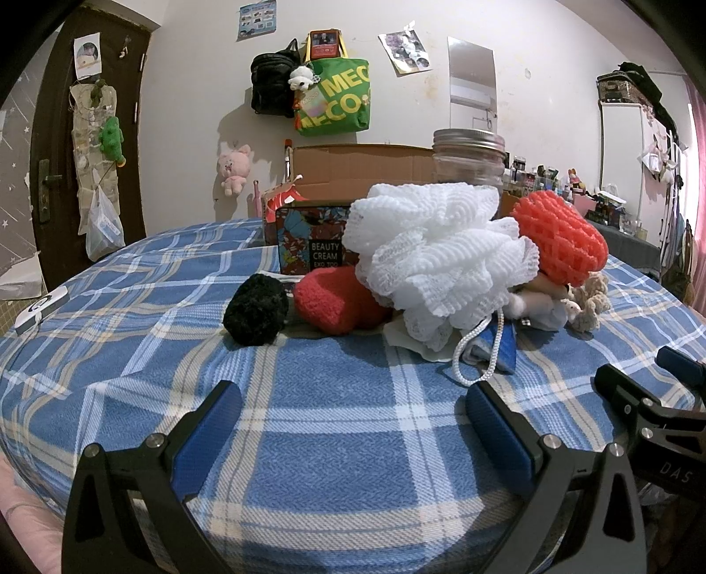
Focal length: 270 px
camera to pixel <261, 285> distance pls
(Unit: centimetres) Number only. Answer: 14.1
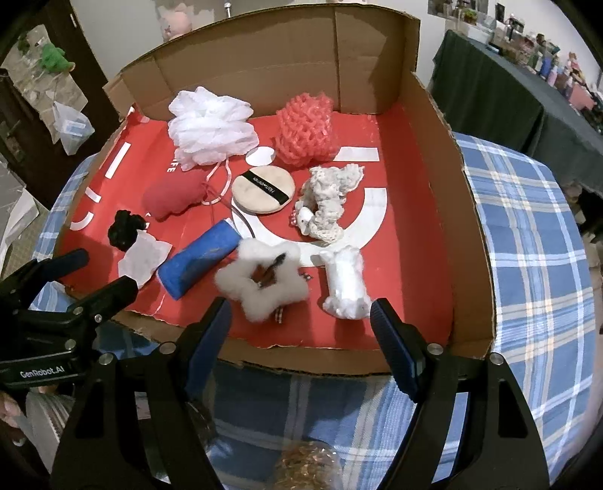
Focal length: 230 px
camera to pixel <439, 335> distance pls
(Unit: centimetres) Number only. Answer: 11.4
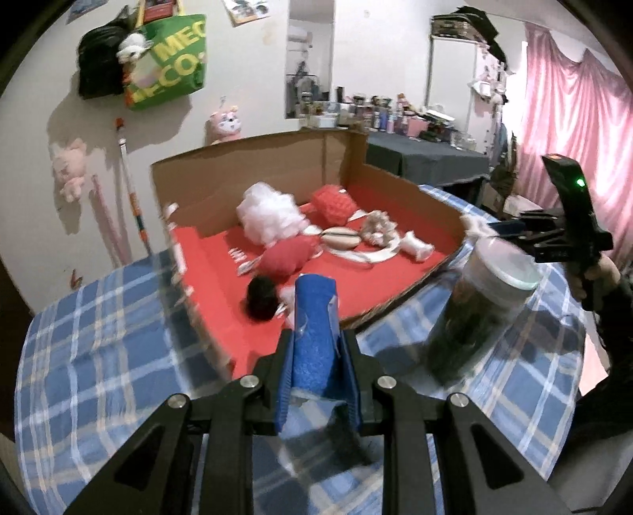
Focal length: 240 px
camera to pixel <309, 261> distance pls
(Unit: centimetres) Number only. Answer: 30.5
